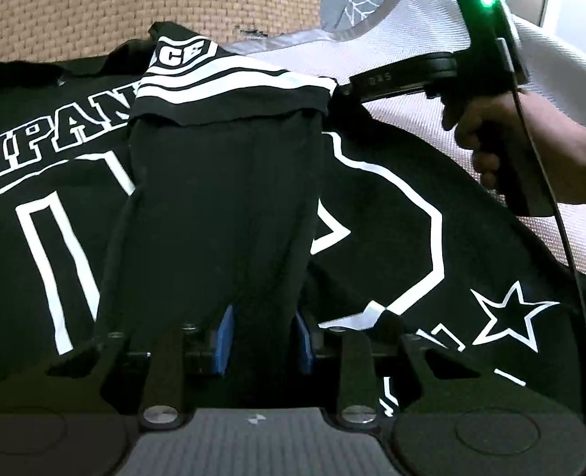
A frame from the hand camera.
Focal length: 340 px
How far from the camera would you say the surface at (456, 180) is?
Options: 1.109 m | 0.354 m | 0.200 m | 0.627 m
0.200 m
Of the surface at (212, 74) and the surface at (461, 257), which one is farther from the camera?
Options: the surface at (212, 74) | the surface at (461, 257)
the surface at (212, 74)
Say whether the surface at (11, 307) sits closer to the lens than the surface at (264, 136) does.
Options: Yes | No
Yes
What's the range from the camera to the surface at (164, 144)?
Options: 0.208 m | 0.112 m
0.208 m
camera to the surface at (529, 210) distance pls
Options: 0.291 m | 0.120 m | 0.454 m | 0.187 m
0.187 m
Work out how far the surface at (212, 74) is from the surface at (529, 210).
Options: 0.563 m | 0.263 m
0.263 m
